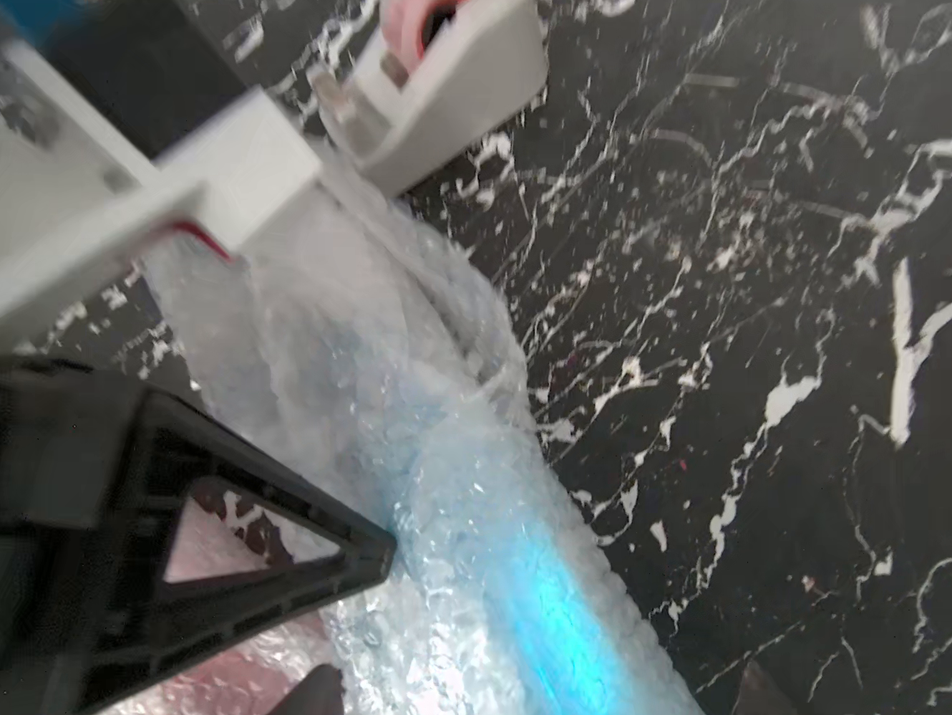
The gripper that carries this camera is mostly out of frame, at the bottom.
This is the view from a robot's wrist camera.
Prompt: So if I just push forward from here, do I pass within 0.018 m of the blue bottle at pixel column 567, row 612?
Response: No.

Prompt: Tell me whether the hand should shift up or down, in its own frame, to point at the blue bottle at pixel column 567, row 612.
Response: down

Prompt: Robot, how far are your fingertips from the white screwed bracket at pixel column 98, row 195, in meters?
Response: 0.139

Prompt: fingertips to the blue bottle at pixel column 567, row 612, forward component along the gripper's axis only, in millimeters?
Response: 47

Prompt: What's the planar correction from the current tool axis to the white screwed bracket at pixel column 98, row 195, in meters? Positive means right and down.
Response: [-0.100, -0.081]

